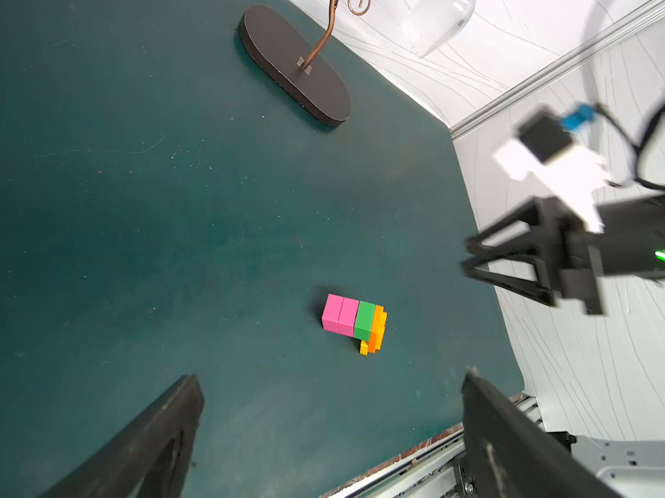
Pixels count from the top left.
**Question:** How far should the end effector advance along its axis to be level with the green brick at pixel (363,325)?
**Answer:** 0.190 metres

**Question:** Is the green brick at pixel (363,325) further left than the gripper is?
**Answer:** no

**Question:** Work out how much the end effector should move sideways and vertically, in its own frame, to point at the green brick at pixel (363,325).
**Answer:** right: 0.032 metres, down: 0.156 metres

